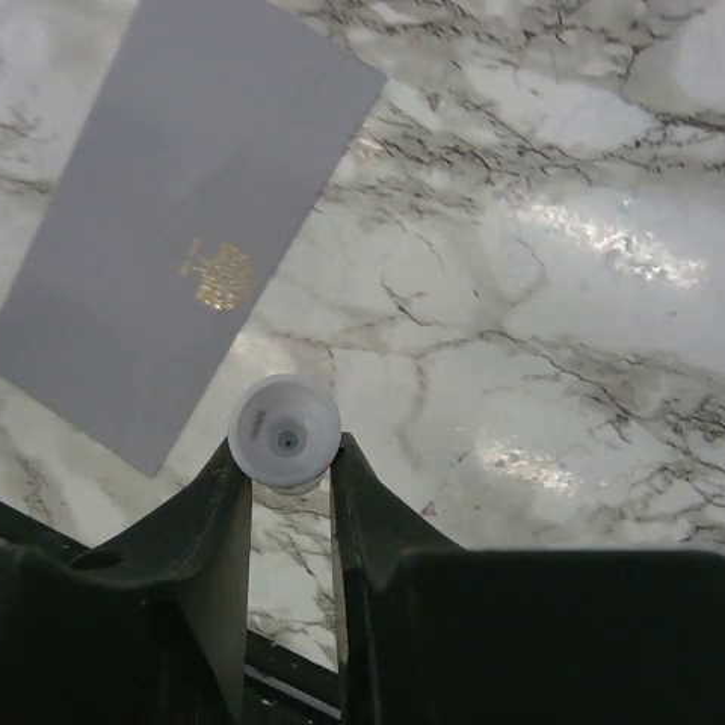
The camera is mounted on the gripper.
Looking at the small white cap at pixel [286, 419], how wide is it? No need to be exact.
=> Approximately 0.02 meters.
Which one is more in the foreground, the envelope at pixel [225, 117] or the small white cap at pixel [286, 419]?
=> The small white cap, by the look of it.
